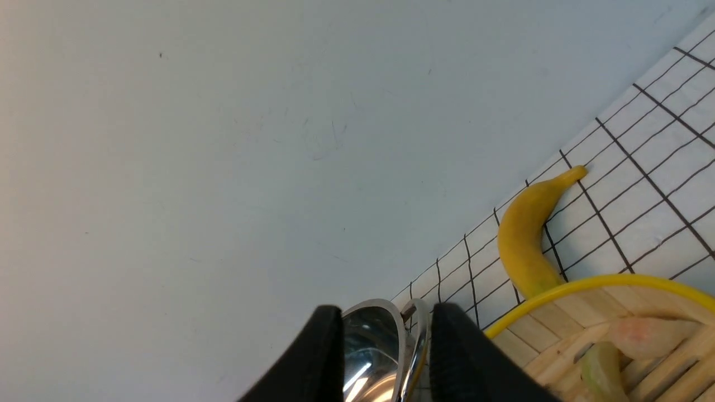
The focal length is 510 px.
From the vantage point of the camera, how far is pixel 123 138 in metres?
0.557

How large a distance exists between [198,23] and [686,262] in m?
0.461

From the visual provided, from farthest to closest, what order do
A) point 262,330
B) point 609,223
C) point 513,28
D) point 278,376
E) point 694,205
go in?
point 262,330
point 513,28
point 609,223
point 694,205
point 278,376

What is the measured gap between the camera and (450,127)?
545 mm

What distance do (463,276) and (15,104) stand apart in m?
0.512

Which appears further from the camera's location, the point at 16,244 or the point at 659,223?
the point at 16,244

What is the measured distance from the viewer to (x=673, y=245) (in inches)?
13.52

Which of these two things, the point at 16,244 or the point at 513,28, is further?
the point at 16,244

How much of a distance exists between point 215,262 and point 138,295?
0.122 m

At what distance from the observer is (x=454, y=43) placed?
0.500 meters

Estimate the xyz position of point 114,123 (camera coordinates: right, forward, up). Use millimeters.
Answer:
(-273, 548, 94)

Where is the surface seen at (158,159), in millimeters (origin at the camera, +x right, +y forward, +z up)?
(-235, 570, 57)

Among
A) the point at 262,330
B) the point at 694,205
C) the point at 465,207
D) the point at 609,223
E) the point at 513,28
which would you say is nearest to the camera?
the point at 694,205

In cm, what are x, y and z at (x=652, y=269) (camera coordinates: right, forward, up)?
(19.3, 34.6, -4.1)

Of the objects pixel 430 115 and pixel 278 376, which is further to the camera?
pixel 430 115

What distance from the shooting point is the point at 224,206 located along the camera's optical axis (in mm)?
600

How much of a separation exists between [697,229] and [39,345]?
0.804 m

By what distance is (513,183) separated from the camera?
1.891 ft

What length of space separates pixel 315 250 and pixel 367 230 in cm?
7.1

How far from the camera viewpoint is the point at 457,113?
1.761ft

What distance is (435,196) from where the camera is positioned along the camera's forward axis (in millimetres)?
589

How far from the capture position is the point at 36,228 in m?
0.618

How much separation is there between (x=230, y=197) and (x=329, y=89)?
17.7 cm
